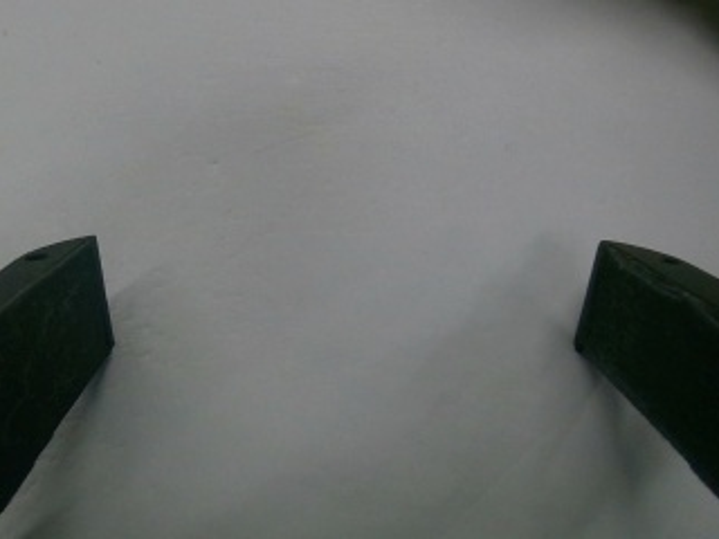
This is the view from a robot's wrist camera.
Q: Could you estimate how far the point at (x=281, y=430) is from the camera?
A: 3.6 inches
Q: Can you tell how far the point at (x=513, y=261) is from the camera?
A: 4.3 inches
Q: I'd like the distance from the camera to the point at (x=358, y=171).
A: 4.6 inches
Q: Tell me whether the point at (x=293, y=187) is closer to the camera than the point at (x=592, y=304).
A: No
